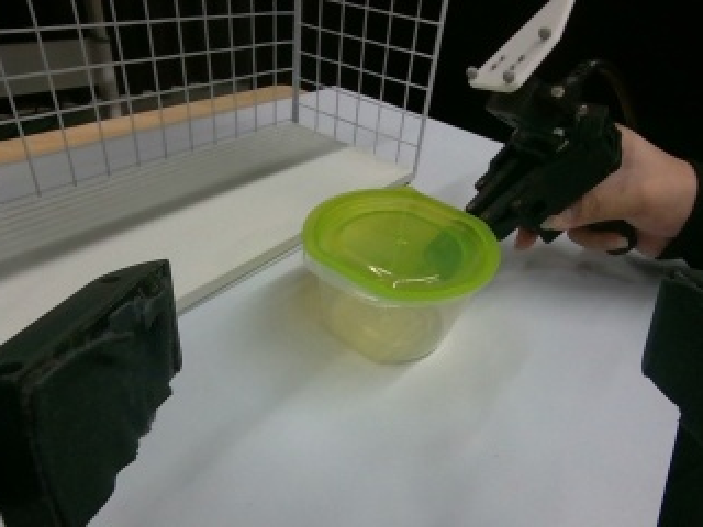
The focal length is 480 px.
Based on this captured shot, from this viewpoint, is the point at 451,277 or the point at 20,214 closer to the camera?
the point at 451,277

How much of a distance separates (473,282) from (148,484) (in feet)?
0.56

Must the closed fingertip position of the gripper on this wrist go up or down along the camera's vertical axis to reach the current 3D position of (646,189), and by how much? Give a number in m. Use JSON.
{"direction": "up", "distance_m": 0.054}

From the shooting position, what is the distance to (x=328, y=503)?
19.8 cm

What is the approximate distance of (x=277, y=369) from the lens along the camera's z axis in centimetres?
25.3

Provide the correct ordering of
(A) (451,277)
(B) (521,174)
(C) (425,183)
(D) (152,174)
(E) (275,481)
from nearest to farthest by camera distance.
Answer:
(E) (275,481)
(A) (451,277)
(B) (521,174)
(D) (152,174)
(C) (425,183)

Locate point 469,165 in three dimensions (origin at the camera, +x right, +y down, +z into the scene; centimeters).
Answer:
(12.5, -10.4, 50.1)

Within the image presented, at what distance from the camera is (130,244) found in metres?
0.31

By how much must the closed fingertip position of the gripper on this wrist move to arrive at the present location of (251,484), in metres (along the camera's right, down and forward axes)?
(-0.055, 0.086, 0.089)

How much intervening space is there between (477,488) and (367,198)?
163 millimetres

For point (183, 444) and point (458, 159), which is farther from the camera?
point (458, 159)

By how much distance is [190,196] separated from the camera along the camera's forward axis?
1.187 feet

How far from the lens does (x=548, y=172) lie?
0.28 metres

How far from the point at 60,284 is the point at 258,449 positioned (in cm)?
15.0

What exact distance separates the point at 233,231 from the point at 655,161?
281mm

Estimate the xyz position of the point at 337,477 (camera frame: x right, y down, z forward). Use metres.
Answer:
(-0.006, 0.093, 0.208)

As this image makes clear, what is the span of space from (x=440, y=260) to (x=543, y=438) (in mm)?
108

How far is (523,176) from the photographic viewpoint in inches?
11.85

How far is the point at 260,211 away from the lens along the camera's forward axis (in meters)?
0.36

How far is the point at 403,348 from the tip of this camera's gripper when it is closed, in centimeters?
15.1

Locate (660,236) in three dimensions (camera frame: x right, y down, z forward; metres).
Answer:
(0.212, -0.019, 0.318)

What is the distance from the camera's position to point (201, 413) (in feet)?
0.74

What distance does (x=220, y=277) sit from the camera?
0.29m

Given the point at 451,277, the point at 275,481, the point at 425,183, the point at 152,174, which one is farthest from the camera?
the point at 425,183

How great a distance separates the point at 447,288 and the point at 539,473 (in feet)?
0.31

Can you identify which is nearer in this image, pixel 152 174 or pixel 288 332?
pixel 288 332

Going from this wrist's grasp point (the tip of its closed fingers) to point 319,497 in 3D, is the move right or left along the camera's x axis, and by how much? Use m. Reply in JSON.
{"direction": "left", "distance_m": 0.027}
